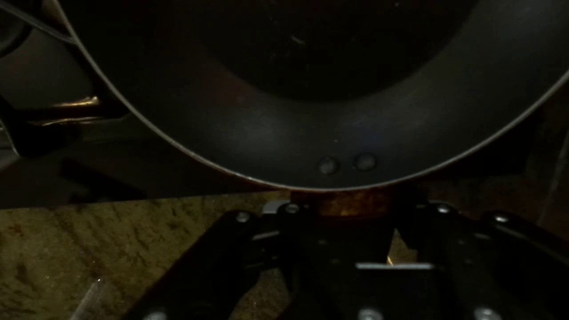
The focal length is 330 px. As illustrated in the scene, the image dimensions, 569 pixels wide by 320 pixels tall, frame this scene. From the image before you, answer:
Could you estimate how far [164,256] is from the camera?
0.958ft

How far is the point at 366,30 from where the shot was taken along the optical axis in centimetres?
15.8

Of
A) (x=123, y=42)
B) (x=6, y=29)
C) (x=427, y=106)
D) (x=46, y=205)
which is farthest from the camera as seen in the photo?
(x=46, y=205)

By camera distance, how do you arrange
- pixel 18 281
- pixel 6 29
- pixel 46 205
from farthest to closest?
pixel 18 281 → pixel 46 205 → pixel 6 29

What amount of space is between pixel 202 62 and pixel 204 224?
0.161 meters

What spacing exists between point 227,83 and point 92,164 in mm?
144

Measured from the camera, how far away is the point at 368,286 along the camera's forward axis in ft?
0.254

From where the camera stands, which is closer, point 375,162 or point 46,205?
point 375,162

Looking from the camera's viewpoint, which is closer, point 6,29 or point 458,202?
point 6,29

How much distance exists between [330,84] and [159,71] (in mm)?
81

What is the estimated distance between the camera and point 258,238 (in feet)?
0.379

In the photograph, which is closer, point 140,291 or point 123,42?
point 123,42

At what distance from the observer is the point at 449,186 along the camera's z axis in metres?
0.279

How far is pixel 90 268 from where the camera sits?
0.961ft

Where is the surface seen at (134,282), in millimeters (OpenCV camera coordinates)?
(-142, 112, 303)

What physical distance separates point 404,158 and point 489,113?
0.037 metres

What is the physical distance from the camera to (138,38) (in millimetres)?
138

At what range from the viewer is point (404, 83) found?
0.162 meters

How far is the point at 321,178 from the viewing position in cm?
14.1

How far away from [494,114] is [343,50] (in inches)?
2.88

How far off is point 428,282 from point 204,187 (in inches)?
7.75

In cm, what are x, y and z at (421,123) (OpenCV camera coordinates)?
(6.1, -1.7, 15.0)

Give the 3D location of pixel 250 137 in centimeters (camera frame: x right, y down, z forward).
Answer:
(-1.7, -1.1, 15.4)
